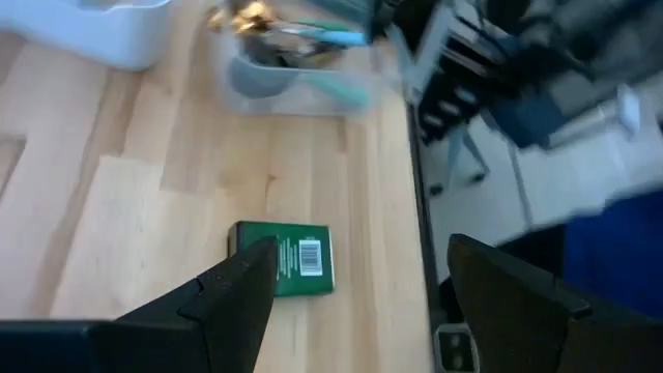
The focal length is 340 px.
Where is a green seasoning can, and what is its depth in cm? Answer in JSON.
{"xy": [305, 275], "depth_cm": 26.9}
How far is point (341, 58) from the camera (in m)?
0.428
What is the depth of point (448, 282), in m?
0.380
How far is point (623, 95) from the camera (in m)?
1.246
